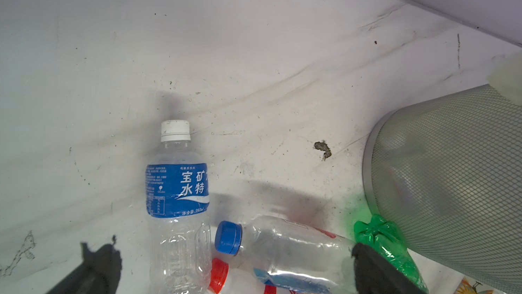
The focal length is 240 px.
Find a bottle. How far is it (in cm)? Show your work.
Position in the image: (178, 194)
Endpoints: (148, 213), (205, 210)
Apparent span = sqrt((205 - 148)^2 + (213 - 210)^2) = 57 px
Real span ≈ 5.5 cm
Distance = focal length * real span / apparent span = 240 * 5.5 / 57 = 23.2 cm
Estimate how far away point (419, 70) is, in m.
0.426
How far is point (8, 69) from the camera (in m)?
0.245
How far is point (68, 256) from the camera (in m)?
0.243
